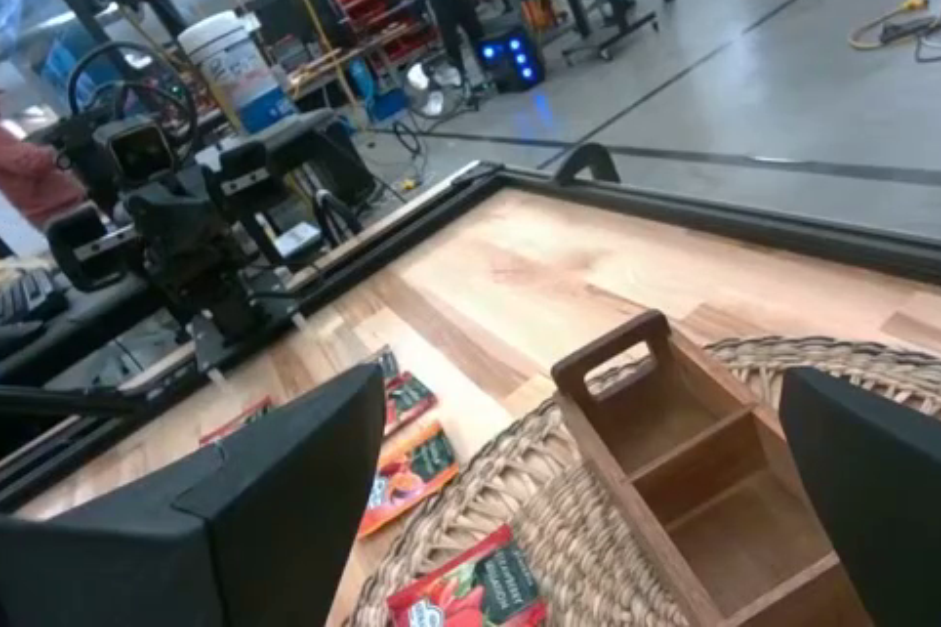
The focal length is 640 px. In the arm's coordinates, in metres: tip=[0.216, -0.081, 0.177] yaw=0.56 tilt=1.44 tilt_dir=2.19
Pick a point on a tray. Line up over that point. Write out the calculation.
Tray: pixel (744, 551)
Spot straight below the gripper: below the picture
Gap right in the picture ≈ 0.016 m
Gap up in the picture ≈ 0.094 m
Picture right, in the arm's axes = (cos(yaw), sin(yaw)) = (cos(0.56), sin(0.56)) = (0.847, 0.531)
Picture up, in the arm's axes = (-sin(yaw), cos(yaw)) = (-0.531, 0.847)
Move = gap right · picture right + gap up · picture up = 0.016 · (0.847, 0.531) + 0.094 · (-0.531, 0.847) = (-0.036, 0.088) m
Target = tip + move = (0.216, -0.081) + (-0.036, 0.088) = (0.180, 0.007) m
Distance to move = √((-0.036)² + 0.088²) = 0.095 m
Lined up to begin with (within 0.02 m)? 0.095 ≥ 0.02, so no
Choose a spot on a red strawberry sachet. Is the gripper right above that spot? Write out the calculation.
Red strawberry sachet: pixel (479, 590)
Spot straight below the gripper: below the picture
Gap right in the picture ≈ -0.117 m
Gap up in the picture ≈ 0.120 m
Picture right, in the arm's axes = (cos(yaw), sin(yaw)) = (cos(0.56), sin(0.56)) = (0.847, 0.531)
Picture up, in the arm's axes = (-sin(yaw), cos(yaw)) = (-0.531, 0.847)
Move = gap right · picture right + gap up · picture up = -0.117 · (0.847, 0.531) + 0.120 · (-0.531, 0.847) = (-0.163, 0.040) m
Target = tip + move = (0.216, -0.081) + (-0.163, 0.040) = (0.053, -0.041) m
Distance to move = √((-0.163)² + 0.040²) = 0.168 m
Lined up (within 0.02 m)? 0.168 ≥ 0.02, so no
